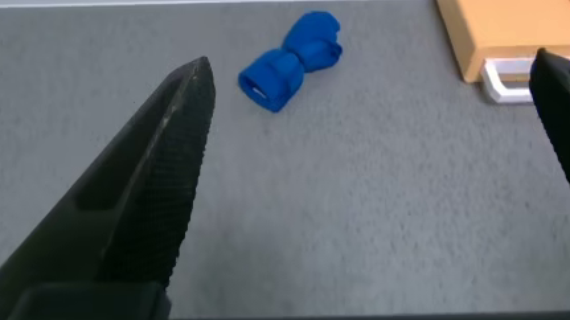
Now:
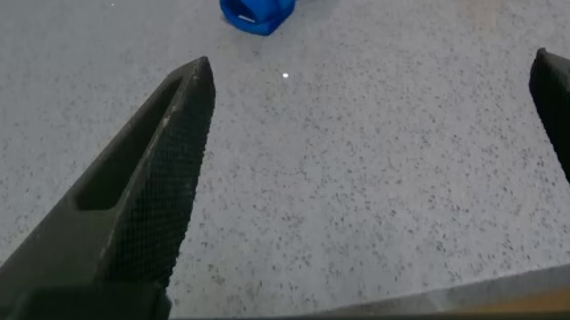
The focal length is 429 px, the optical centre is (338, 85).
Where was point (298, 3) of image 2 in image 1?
[305, 78]
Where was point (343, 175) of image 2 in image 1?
[327, 270]
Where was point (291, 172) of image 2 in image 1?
[288, 261]
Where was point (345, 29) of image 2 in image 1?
[343, 117]
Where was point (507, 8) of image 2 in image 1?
[479, 115]
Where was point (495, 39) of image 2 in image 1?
[463, 149]
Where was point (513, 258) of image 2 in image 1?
out of view
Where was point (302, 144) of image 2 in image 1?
[298, 235]
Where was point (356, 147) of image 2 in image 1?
[340, 245]
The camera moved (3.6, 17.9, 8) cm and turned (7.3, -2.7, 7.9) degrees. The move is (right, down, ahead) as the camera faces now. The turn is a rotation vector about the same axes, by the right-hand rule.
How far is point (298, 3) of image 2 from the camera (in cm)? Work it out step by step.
Same point in image 1: (305, 78)
Lens distortion: small
With the camera's turn undone = (305, 78) rotated by (-7.3, 2.7, -7.9) degrees = (328, 136)
Parallax in y = 136 - 3 = 133 px
Pixels from centre = 136 - 85 = 51 px
Depth = (focal length * move down - pixels from centre * move ahead) / parallax = (429 * 17.9 - 51 * 8) / 133 = (7679.1 - 408) / 133 = 7271.1 / 133 = 54.7 cm
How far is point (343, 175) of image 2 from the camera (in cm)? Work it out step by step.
Same point in image 1: (327, 270)
Lens distortion: small
With the camera's turn undone = (327, 270) rotated by (-7.3, 2.7, -7.9) degrees = (378, 337)
Parallax in y = 337 - 175 = 162 px
Pixels from centre = 337 - 85 = 252 px
Depth = (focal length * move down - pixels from centre * move ahead) / parallax = (429 * 17.9 - 252 * 8) / 162 = (7679.1 - 2016) / 162 = 5663.1 / 162 = 35.0 cm
